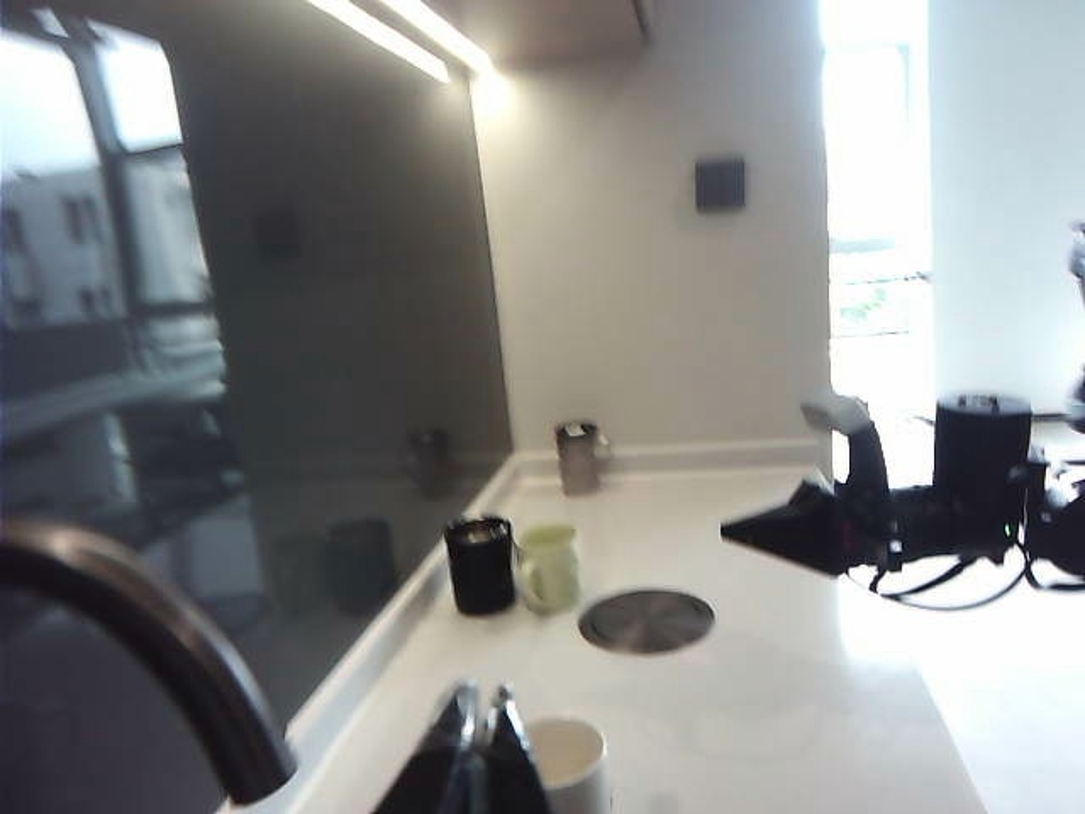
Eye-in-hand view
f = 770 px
<question>Suppose a robot labels objects in order along a horizontal pass, and the black cup @ [478, 565] gets a later label than the round steel disc. Did it start at the right or left?</question>
<answer>Right</answer>
<question>Which way, left or right in the image, would the round steel disc be shoved if the black cup @ [478, 565] were pushed straight into it?</question>
<answer>Right</answer>
<question>Advising a photographer using on-camera flash on two matching objects: which risks being overexposed, the steel cup @ [577, 455] or the pale green mug?</question>
<answer>The pale green mug</answer>
